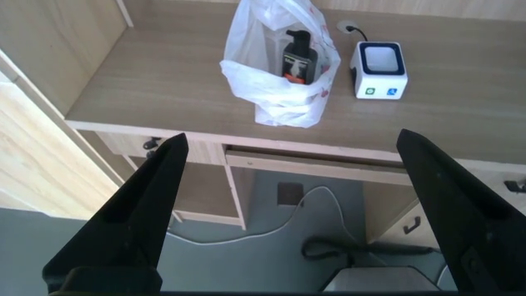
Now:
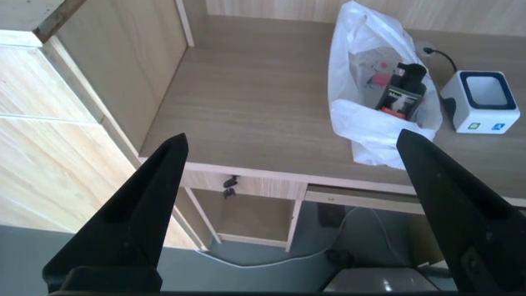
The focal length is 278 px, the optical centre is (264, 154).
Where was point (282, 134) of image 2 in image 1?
[197, 100]
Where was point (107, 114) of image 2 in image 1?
[22, 75]
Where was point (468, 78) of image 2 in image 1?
[367, 48]
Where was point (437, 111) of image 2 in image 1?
[331, 76]
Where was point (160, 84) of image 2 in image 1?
[91, 57]
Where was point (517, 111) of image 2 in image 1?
[405, 76]
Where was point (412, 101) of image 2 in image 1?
[304, 65]
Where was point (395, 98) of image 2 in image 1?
[291, 64]
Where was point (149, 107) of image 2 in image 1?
[77, 76]
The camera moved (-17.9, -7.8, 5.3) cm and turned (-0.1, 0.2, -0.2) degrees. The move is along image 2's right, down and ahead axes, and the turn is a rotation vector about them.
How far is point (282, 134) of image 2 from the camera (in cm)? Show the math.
Match in image 1: (197, 100)
Lens distortion: small
Corrected for the turn = (197, 100) rotated by (0.1, -0.2, 0.2) degrees = (196, 99)
Disparity in x = 196 - 282 = -86 px
Pixels from centre = 196 - 264 = -68 px
Depth = (focal length × move right - pixels from centre × move ahead) / disparity = (278 × (-17.9) - (-68) × 5.3) / (-86) = (-4976.2 - (-360.4)) / (-86) = -4615.8 / (-86) = 53.7 cm
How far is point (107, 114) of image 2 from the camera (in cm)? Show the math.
Match in image 1: (22, 75)
Lens distortion: small
Corrected for the turn = (22, 75) rotated by (0.1, -0.2, 0.2) degrees = (20, 73)
Disparity in x = 20 - 107 = -87 px
Pixels from centre = 20 - 264 = -244 px
Depth = (focal length × move right - pixels from centre × move ahead) / disparity = (278 × (-17.9) - (-244) × 5.3) / (-87) = (-4976.2 - (-1293.2)) / (-87) = -3683 / (-87) = 42.3 cm
